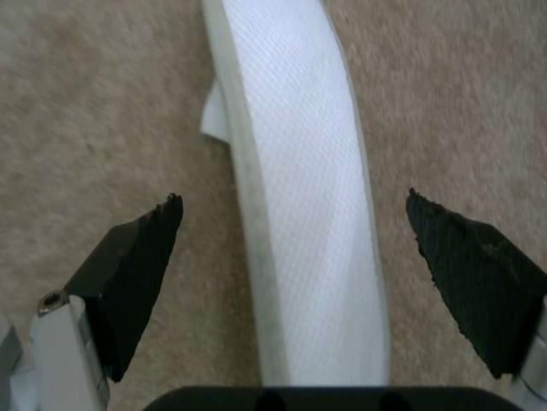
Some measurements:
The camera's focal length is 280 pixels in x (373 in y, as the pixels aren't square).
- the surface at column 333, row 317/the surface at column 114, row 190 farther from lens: The surface at column 114, row 190.
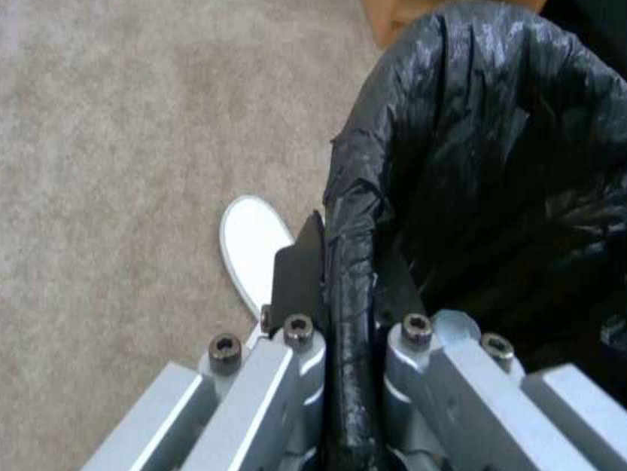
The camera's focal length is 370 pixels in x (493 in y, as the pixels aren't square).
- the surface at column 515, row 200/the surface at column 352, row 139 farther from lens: The surface at column 515, row 200.
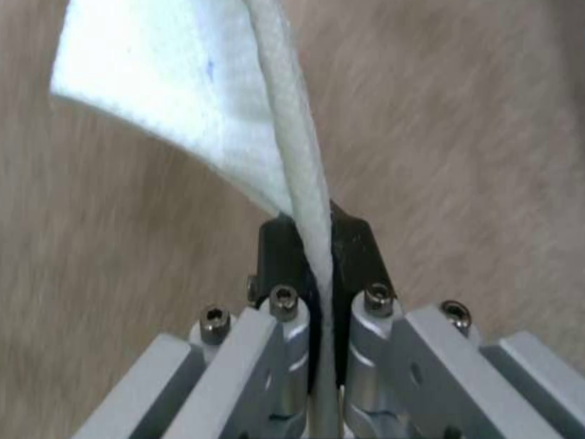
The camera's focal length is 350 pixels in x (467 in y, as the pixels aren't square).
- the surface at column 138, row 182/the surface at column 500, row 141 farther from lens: The surface at column 500, row 141.
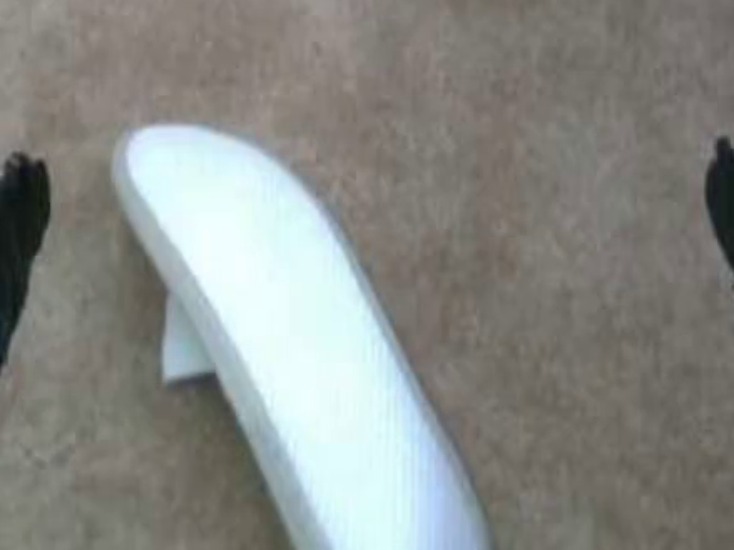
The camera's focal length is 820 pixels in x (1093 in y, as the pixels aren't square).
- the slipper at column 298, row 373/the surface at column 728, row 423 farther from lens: The surface at column 728, row 423.
